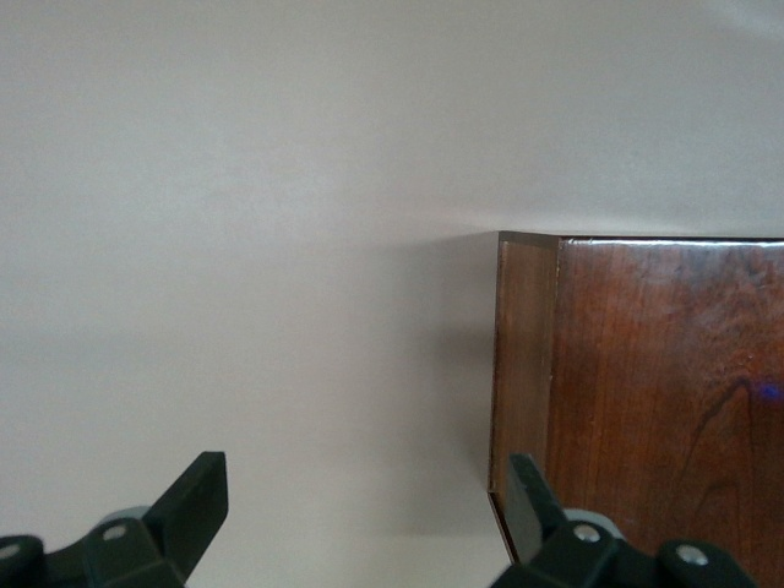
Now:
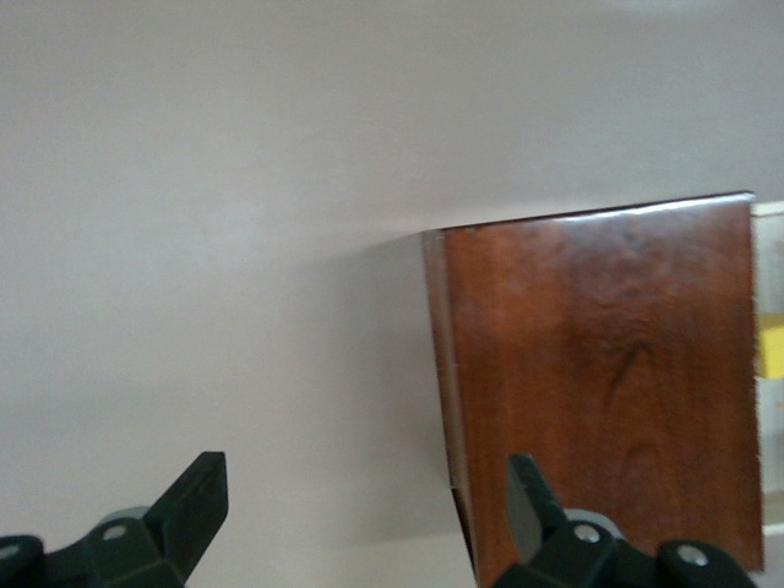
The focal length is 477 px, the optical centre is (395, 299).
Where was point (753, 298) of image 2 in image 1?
out of view
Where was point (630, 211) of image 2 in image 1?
[756, 244]
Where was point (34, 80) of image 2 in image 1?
[125, 18]
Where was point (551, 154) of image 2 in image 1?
[644, 170]
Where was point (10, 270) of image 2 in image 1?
[74, 212]
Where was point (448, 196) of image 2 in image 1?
[533, 198]
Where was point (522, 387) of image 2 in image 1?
[614, 408]
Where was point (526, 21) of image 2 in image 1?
[641, 27]
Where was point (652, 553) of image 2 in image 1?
on the gripper
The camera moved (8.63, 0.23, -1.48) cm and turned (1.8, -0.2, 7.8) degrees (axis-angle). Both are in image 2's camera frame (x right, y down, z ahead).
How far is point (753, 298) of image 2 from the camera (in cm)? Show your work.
Same point in image 1: out of view, so can't triangulate
Estimated depth: about 39.6 cm
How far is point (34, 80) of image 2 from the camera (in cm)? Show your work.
Same point in image 1: (125, 18)
Lens distortion: small
With the camera's turn undone = (125, 18) rotated by (-1.8, 0.2, -7.8) degrees = (98, 76)
Disparity in x = 98 - 34 = 64 px
Pixels from centre = 98 - 395 = -297 px
Depth = (focal length * move right - pixels from centre * move ahead) / disparity = (477 * 8.63 - (-297) * (-1.48)) / 64 = (4116.51 - 439.56) / 64 = 3676.95 / 64 = 57.5 cm
